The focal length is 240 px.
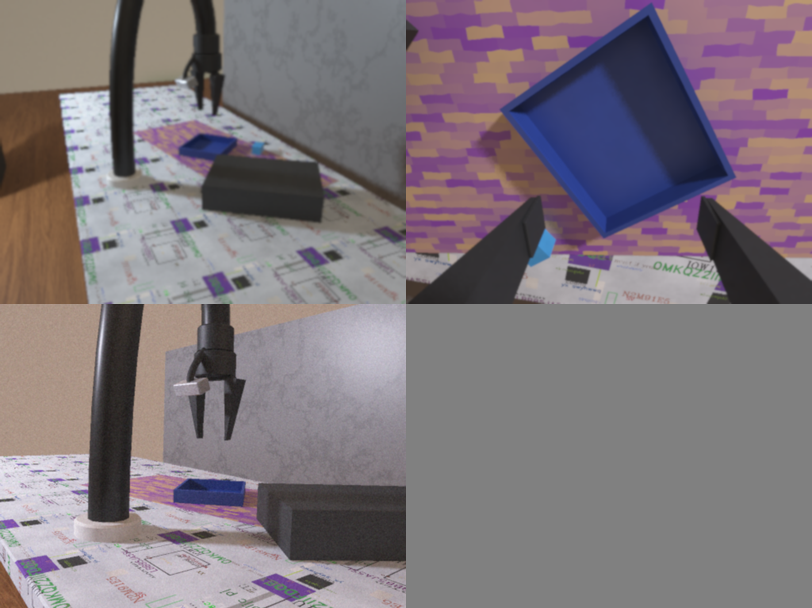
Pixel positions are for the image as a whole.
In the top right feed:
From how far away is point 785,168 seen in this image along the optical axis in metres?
0.224

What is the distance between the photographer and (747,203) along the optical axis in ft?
0.792

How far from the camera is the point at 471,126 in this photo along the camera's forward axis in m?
0.219

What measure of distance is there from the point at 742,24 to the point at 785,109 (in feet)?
0.266

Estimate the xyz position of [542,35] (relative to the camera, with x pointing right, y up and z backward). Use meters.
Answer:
(-0.052, 0.091, -0.187)

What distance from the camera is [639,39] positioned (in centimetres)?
18.3

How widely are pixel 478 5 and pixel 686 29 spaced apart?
0.158 meters

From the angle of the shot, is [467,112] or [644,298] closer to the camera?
[467,112]

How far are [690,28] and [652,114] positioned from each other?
0.232ft

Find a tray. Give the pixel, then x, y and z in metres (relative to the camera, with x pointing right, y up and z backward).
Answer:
(622,128), at (0.012, 0.021, -0.211)

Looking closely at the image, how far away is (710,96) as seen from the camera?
0.201 metres

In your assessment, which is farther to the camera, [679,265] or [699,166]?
[679,265]

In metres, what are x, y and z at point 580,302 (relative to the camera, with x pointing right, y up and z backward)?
(-0.037, -0.197, -0.312)

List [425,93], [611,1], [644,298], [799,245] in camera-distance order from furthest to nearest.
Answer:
[644,298]
[799,245]
[425,93]
[611,1]

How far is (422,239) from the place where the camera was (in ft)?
0.909

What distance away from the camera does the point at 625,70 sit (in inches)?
7.55

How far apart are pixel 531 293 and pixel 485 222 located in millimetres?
120

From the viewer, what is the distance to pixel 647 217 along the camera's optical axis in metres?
0.221
